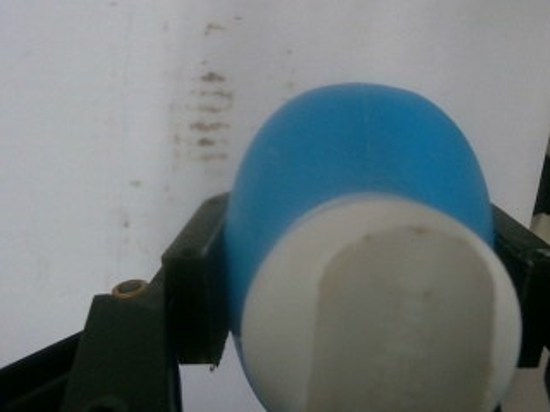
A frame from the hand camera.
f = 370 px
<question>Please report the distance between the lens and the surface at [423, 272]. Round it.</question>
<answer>Approximately 6 centimetres</answer>
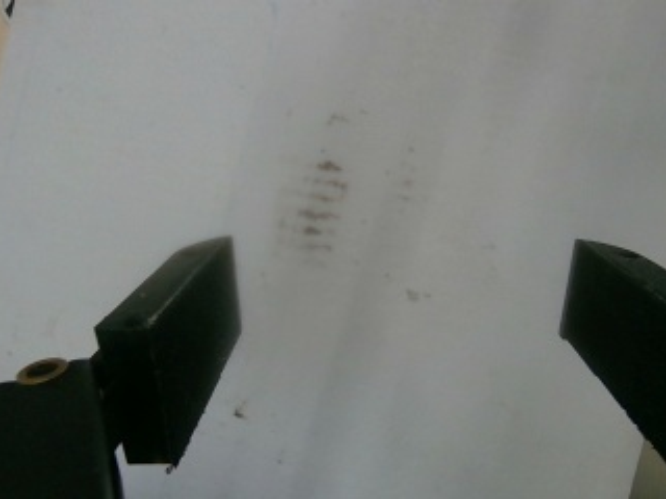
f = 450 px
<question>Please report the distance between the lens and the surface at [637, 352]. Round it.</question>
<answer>Approximately 8 centimetres</answer>
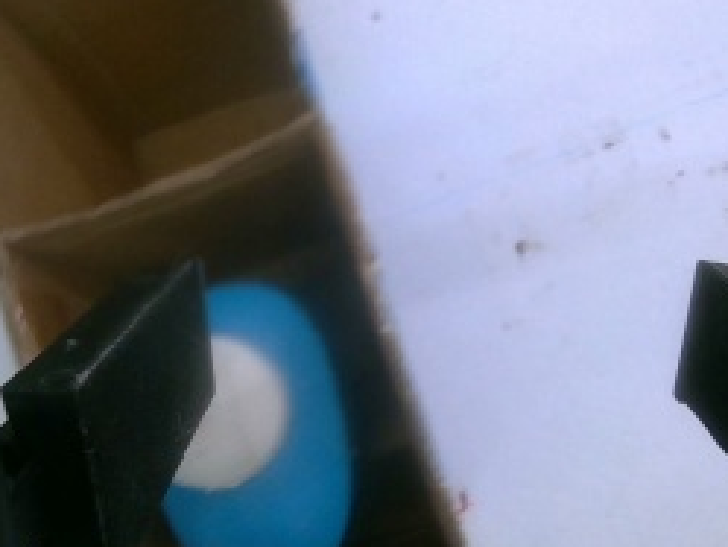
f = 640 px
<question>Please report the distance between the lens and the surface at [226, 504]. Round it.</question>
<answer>Approximately 15 centimetres</answer>
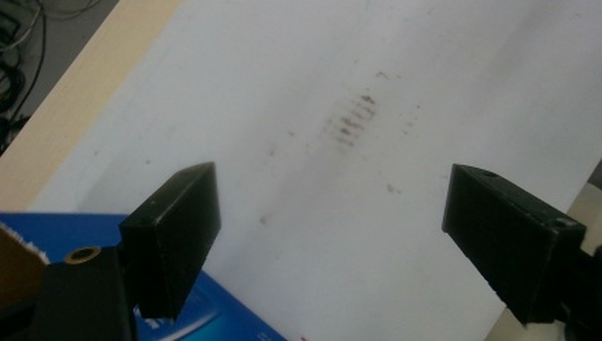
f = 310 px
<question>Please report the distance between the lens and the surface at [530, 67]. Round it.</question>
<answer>Approximately 34 centimetres</answer>
